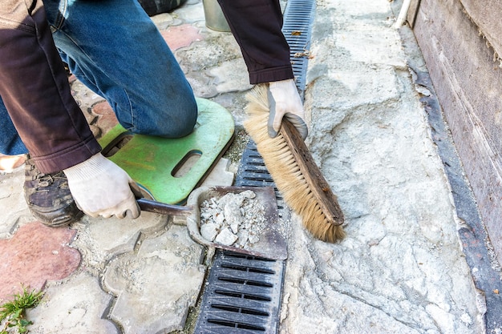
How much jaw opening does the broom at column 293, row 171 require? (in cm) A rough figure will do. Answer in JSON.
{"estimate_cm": 9}
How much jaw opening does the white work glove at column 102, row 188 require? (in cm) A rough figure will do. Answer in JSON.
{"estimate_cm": 11}
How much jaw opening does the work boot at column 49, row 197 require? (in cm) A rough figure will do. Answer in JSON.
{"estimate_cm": 10}
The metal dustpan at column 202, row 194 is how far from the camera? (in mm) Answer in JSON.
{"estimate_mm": 1046}
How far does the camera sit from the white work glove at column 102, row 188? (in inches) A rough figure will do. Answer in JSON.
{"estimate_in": 37}
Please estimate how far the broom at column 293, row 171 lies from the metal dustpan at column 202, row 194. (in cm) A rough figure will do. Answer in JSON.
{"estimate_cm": 20}
